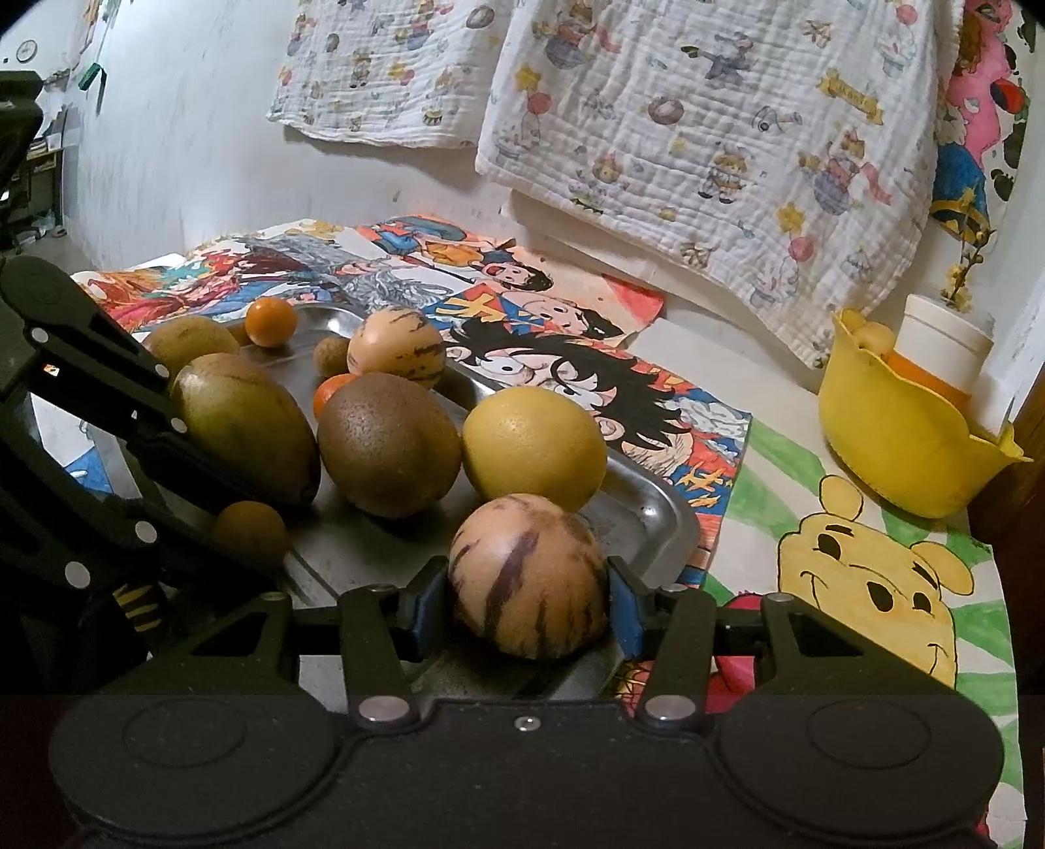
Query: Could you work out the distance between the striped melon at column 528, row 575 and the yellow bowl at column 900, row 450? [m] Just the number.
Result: 0.302
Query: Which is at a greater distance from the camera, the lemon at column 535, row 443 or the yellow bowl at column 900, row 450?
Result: yellow bowl
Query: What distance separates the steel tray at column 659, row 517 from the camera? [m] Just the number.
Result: 0.222
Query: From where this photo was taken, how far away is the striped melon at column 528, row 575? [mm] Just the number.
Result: 116
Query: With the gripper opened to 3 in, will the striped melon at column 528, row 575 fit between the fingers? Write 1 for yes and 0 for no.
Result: 1
